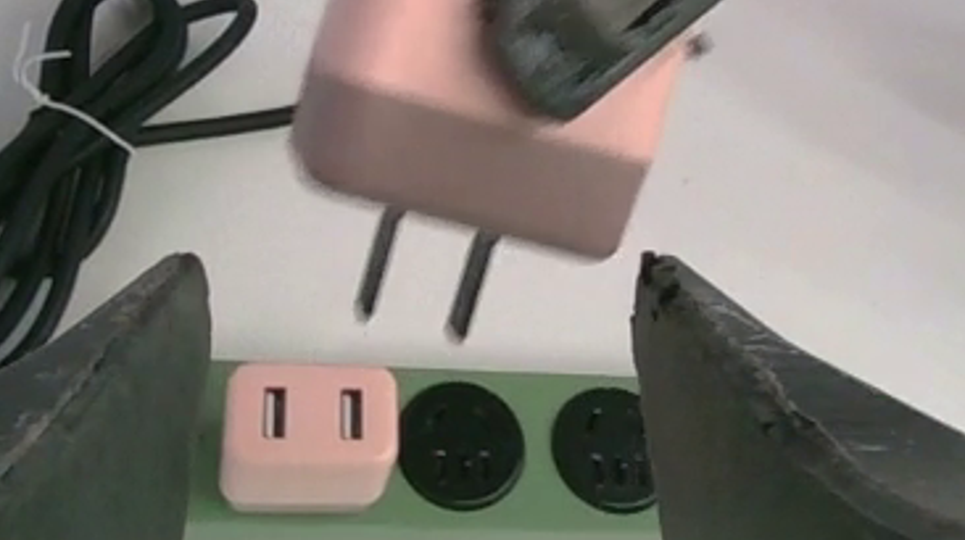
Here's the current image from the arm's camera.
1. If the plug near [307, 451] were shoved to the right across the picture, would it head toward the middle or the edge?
the middle
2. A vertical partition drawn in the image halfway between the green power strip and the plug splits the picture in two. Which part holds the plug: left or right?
left
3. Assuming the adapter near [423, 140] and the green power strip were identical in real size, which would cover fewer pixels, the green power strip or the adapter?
the green power strip
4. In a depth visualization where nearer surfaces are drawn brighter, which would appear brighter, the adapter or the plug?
the adapter
